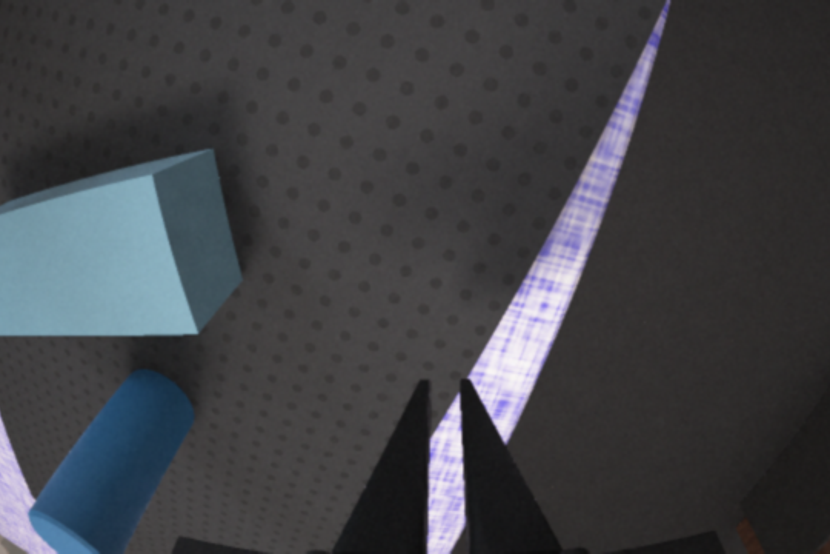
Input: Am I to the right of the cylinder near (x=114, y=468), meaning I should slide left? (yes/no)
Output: yes
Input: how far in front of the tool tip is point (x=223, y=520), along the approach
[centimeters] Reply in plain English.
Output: The fingertips would draw even with point (x=223, y=520) after a forward move of 3.0 centimeters.
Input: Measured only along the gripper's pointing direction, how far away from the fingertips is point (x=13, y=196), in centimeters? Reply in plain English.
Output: For the fingertips to be even with point (x=13, y=196), the arm must advance 2.8 centimeters.
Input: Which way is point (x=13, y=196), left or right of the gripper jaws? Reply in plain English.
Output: To center on point (x=13, y=196), the arm must translate left.
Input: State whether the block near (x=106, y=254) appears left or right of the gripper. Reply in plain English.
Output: To bring the tool in line with the block near (x=106, y=254), nudge it left.
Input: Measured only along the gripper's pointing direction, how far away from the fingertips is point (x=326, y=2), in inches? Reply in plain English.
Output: The forward offset of point (x=326, y=2) from the gripper's fingertips along the gripper's axis is 1.1 inches.
